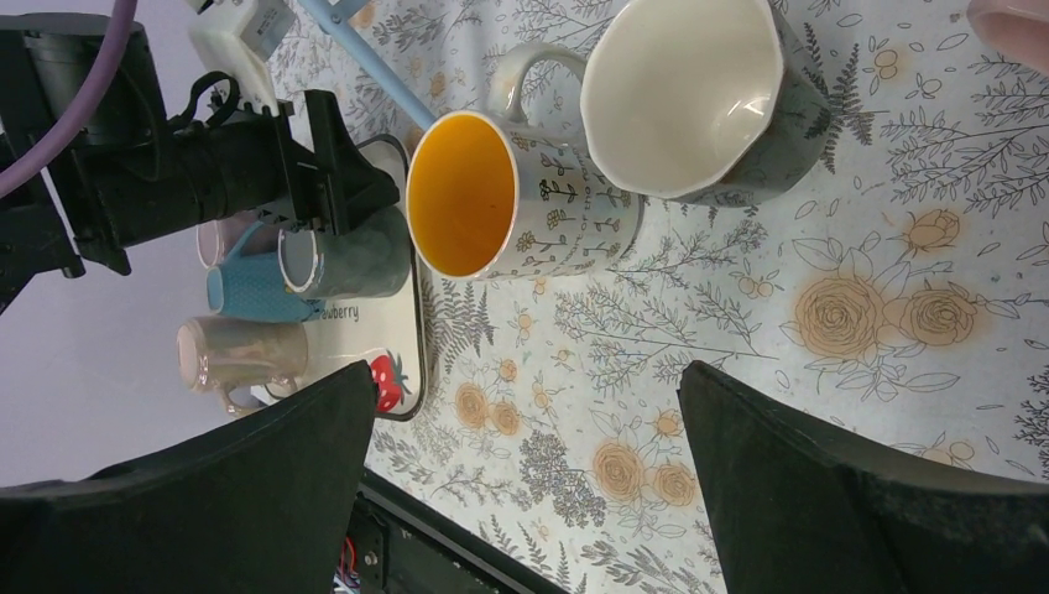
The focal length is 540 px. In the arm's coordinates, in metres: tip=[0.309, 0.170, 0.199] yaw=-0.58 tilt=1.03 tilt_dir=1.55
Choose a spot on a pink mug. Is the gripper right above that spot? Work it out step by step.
Pink mug: at (1021, 31)
Spot straight below the gripper: (765, 318)
Gap right in the image ≈ 0.100 m
Gap up in the image ≈ 0.097 m
Image right, in the arm's axes = (cos(yaw), sin(yaw)) = (cos(-0.58), sin(-0.58)) = (0.836, -0.548)
Image up, in the arm's axes = (-sin(yaw), cos(yaw)) = (0.548, 0.836)
Move = gap right × image right + gap up × image up = 0.100 × (0.836, -0.548) + 0.097 × (0.548, 0.836) = (0.137, 0.026) m
Target = tip + move = (0.309, 0.170) + (0.137, 0.026) = (0.446, 0.196) m
Distance to move = √(0.137² + 0.026²) = 0.139 m
Lined up (within 0.02 m)? 0.139 ≥ 0.02, so no
